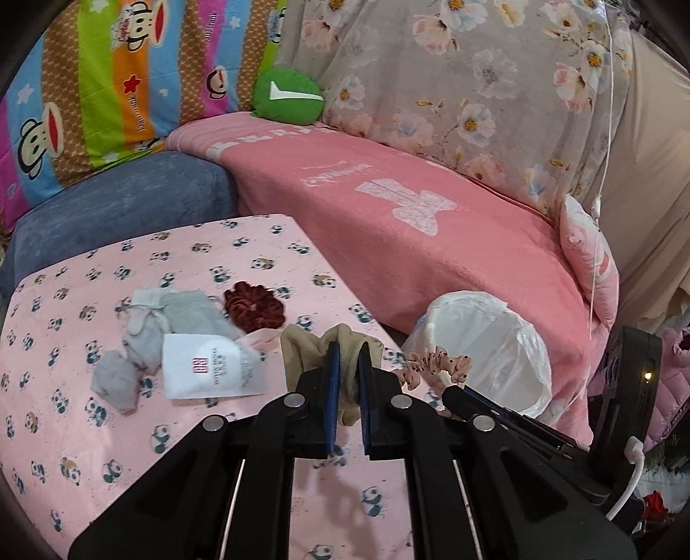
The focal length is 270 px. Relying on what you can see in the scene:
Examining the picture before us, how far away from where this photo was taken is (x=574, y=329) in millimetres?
411

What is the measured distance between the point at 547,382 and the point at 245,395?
0.42 meters

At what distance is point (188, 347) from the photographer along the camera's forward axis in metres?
0.22

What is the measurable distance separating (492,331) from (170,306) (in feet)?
1.71

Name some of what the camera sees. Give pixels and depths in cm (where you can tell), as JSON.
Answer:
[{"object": "desk", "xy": [77, 435]}, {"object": "white paper tag", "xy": [207, 366], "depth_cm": 22.1}, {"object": "knotted beige cloth", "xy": [347, 349], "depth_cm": 12.5}, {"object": "dark red scrunchie", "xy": [254, 306], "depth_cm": 30.8}]

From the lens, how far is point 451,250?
0.48 metres

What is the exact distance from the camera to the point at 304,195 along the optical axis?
554 mm

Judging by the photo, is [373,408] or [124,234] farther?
[124,234]

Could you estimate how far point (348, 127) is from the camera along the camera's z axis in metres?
1.09

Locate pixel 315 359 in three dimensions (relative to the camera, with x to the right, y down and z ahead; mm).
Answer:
(-18, 38, 126)

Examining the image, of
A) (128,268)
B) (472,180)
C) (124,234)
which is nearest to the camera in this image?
(128,268)

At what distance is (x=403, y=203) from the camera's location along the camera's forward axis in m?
0.58

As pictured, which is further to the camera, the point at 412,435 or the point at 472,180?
the point at 472,180

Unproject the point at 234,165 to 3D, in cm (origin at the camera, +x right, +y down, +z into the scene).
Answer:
(-32.4, -32.6, 63.6)

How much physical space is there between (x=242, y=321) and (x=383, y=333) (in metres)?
0.18

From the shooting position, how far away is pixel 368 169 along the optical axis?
27.96 inches

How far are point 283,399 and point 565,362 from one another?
586 mm

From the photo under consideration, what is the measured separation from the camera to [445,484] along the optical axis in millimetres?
45
